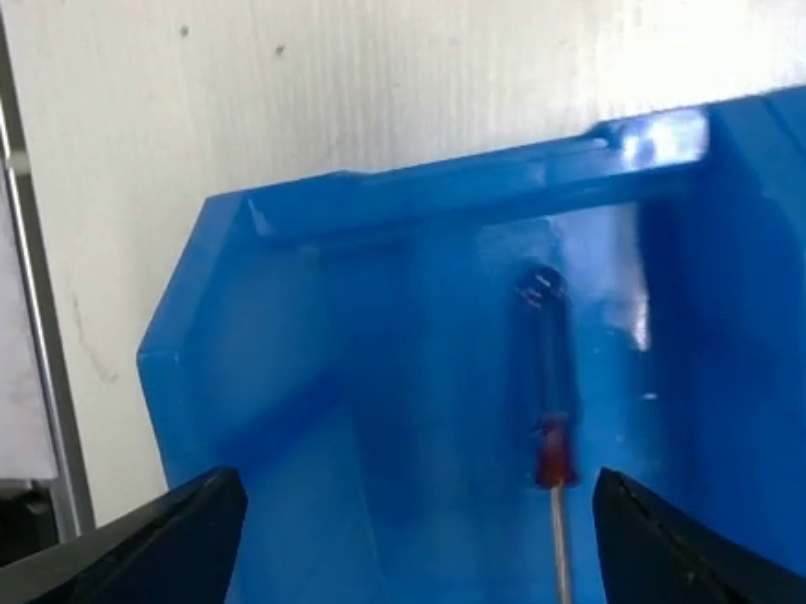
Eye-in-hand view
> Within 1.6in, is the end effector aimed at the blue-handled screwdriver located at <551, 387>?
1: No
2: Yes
1
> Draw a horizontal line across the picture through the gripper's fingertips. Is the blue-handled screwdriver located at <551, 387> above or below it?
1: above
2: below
1
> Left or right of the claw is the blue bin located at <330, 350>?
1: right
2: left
2
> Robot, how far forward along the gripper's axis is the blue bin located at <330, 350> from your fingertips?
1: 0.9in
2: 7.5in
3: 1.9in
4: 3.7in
4
